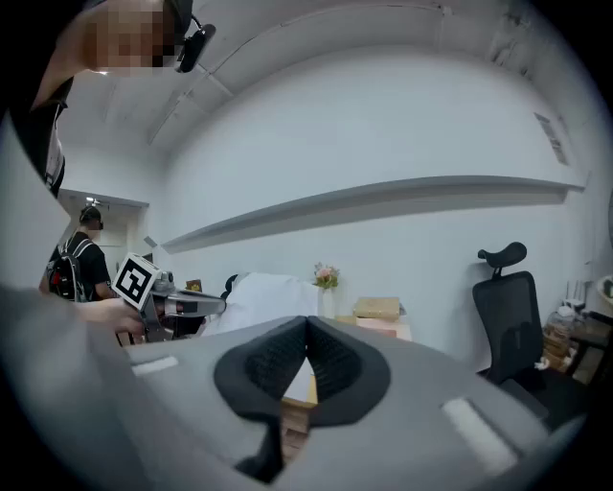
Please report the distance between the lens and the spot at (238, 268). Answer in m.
1.220
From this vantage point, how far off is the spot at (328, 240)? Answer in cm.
94.5
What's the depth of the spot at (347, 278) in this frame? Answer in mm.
894
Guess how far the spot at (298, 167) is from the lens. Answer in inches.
33.9
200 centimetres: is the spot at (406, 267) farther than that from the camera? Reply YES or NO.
NO
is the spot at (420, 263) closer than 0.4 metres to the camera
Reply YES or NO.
NO
